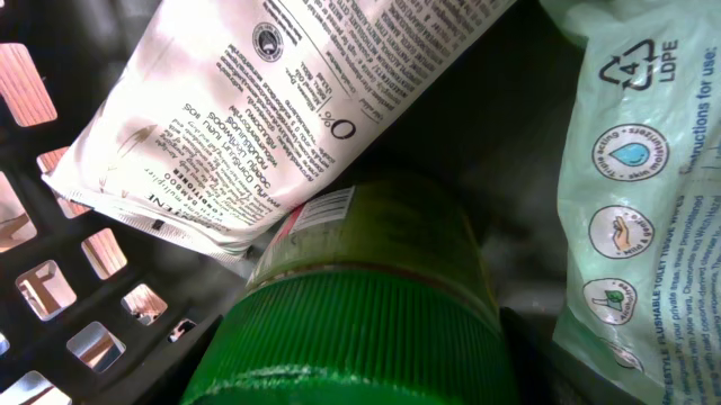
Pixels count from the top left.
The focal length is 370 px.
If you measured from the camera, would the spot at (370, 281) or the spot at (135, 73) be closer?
spot at (370, 281)
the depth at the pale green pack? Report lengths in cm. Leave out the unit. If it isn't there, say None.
7.7
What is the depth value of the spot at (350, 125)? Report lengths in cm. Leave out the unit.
8.2
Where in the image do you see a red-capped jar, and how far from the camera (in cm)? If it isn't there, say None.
None
